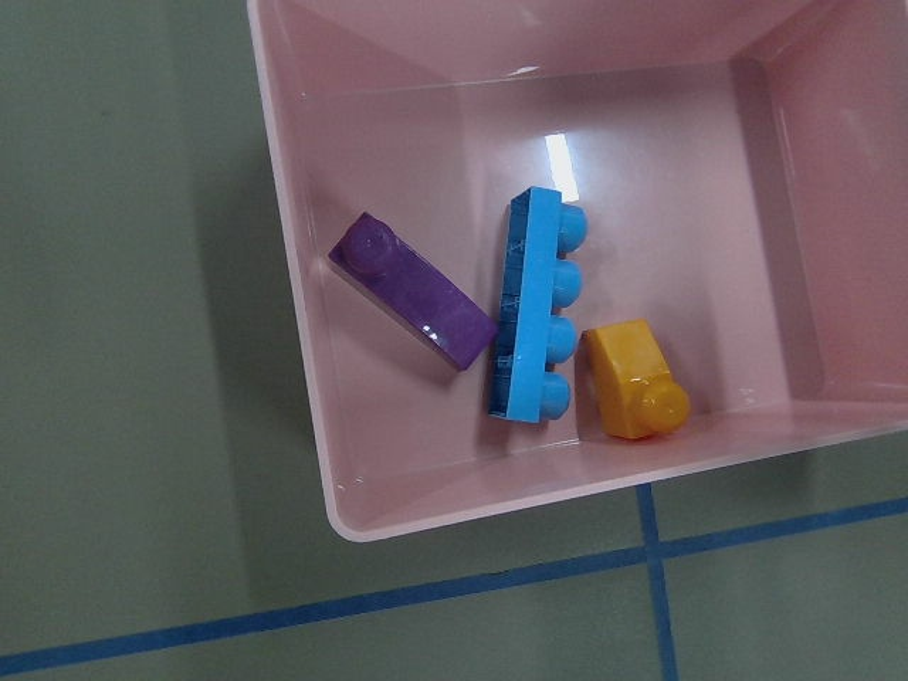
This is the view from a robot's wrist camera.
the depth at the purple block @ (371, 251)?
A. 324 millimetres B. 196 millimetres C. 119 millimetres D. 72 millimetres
A
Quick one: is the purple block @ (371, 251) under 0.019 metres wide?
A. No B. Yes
A
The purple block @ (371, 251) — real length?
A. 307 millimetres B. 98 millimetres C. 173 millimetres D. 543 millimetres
B
